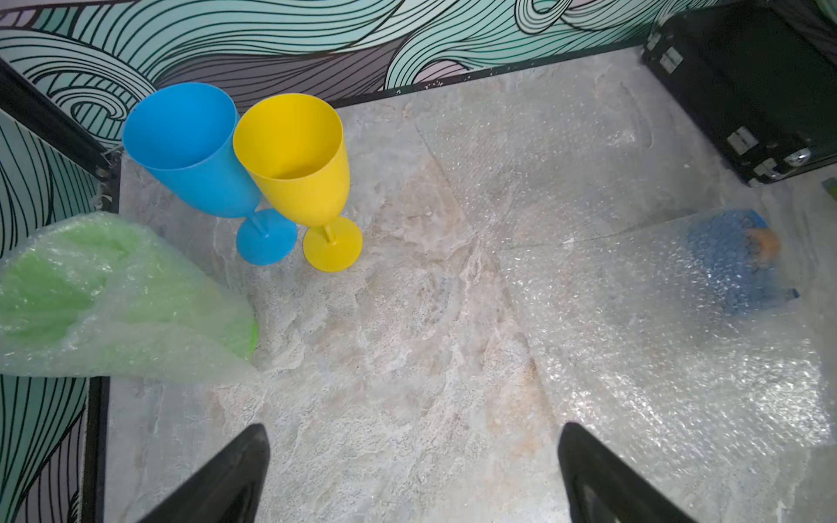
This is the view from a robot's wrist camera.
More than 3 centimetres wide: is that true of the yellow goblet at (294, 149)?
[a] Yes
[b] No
a
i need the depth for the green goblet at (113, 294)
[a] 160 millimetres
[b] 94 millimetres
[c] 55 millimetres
a
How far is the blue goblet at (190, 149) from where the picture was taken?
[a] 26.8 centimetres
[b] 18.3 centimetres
a
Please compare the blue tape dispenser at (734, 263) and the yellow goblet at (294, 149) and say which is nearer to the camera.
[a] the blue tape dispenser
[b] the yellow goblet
b
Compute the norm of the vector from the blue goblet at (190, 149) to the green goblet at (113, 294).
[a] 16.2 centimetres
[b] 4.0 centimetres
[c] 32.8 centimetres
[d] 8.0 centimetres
a
